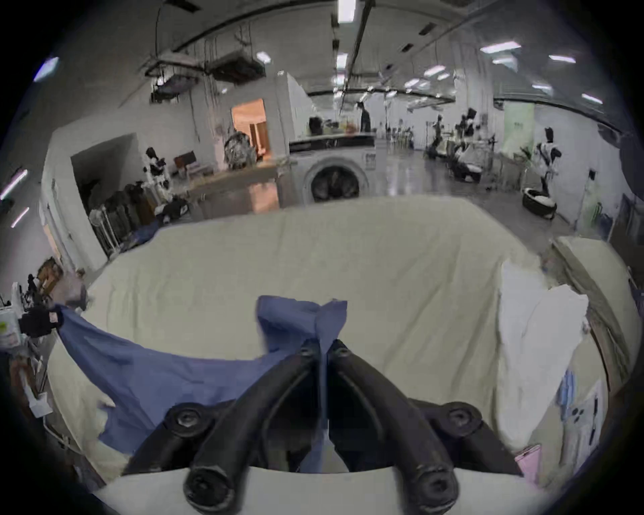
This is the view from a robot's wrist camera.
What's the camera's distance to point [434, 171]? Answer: ~3716 millimeters
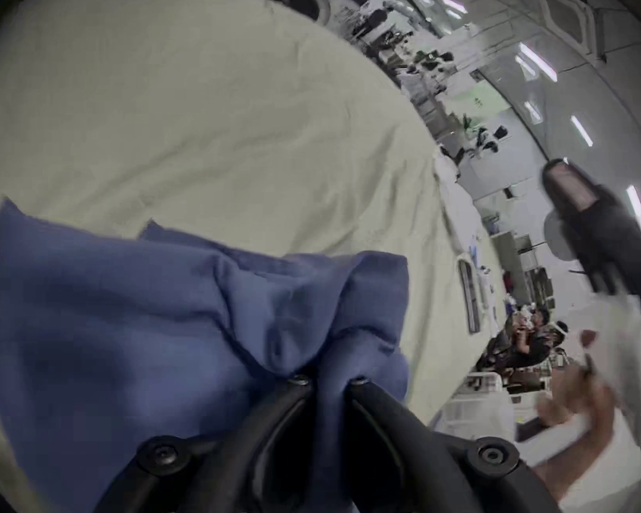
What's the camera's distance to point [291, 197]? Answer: ~171 millimeters
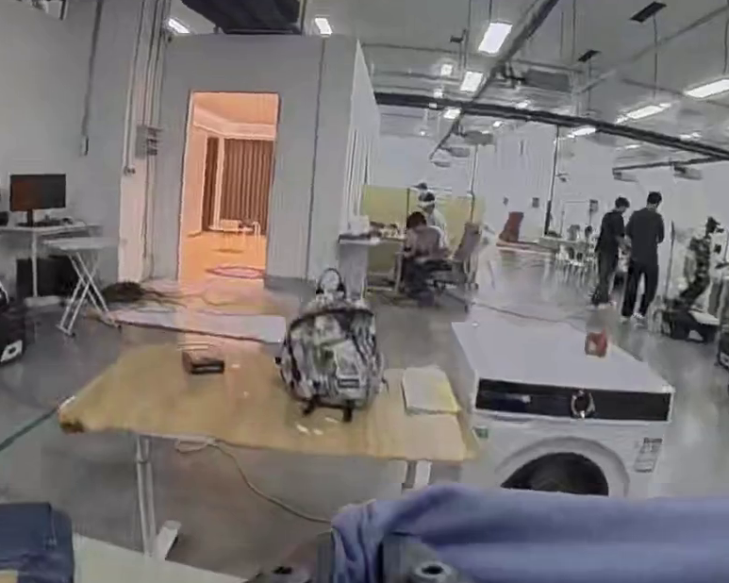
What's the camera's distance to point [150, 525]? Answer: ~1449 millimeters
